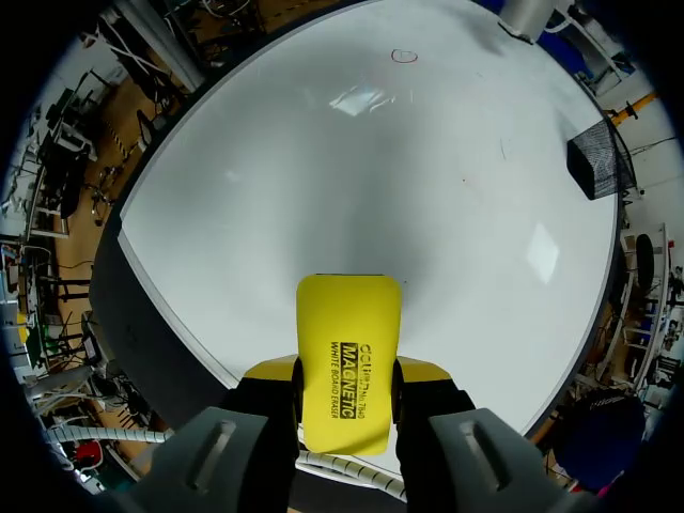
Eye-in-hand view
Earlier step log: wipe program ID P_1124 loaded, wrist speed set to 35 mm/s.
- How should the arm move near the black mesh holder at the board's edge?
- Slowly and with clearance, to avoid knocking it
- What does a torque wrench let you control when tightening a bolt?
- The torque applied to it
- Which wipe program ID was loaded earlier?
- P_1124
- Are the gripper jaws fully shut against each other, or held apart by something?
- Held apart, closed on an object
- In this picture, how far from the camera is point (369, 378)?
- 9.0 cm
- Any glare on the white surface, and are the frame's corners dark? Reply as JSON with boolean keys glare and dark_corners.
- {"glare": true, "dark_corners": true}
